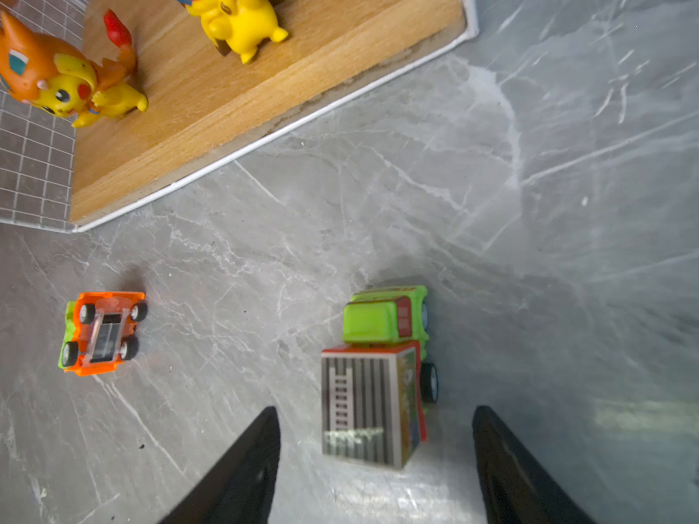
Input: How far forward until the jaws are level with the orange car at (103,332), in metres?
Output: 0.074 m
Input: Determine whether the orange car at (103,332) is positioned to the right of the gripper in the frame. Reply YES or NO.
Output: NO
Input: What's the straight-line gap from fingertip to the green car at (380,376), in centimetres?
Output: 2.0 cm
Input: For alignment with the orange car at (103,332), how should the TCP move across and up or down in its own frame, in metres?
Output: left by 0.157 m and down by 0.029 m
